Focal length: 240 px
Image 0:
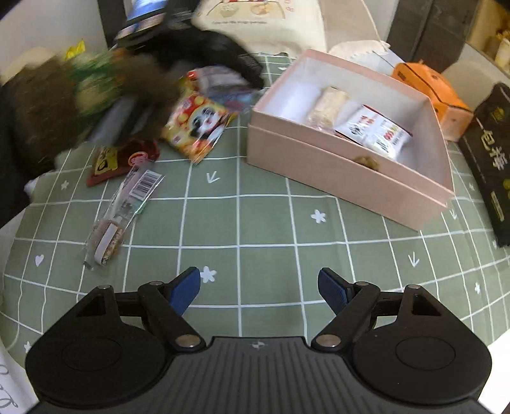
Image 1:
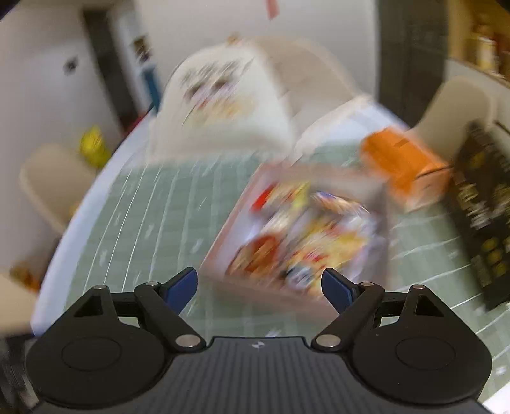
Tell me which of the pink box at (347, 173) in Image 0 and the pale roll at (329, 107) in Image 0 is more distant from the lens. The pale roll.
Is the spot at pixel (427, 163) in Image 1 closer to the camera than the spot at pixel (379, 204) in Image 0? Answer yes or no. No.
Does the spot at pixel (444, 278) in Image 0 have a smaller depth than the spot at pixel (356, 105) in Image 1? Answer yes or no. Yes.
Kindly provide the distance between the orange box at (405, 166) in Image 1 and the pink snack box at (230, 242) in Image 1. 27.7 cm.
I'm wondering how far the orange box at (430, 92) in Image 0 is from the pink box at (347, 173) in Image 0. 26.6 cm.
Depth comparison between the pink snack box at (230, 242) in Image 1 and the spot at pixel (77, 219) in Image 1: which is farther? The spot at pixel (77, 219) in Image 1.
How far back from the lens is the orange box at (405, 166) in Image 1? 30.2 cm.
